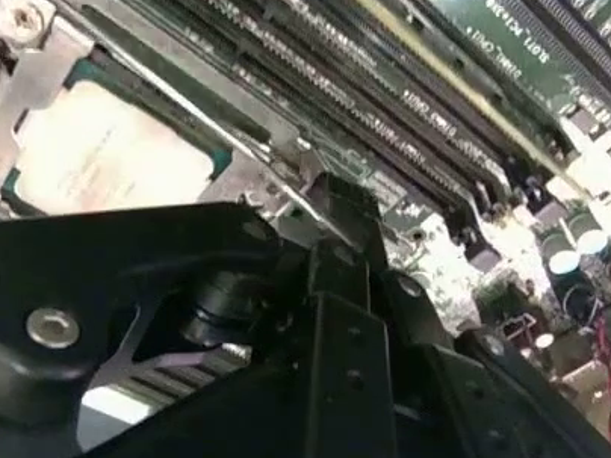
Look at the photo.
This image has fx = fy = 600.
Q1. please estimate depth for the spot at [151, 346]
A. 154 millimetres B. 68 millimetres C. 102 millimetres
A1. C

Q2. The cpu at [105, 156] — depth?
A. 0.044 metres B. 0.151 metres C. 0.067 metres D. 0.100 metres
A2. B

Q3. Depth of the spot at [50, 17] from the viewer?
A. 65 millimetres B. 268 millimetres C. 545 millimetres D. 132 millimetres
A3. D

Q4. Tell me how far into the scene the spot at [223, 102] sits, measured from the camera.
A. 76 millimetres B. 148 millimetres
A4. B

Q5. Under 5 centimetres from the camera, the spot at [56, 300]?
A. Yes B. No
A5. B

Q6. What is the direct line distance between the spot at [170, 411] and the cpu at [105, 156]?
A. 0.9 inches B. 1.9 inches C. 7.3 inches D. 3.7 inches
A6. D

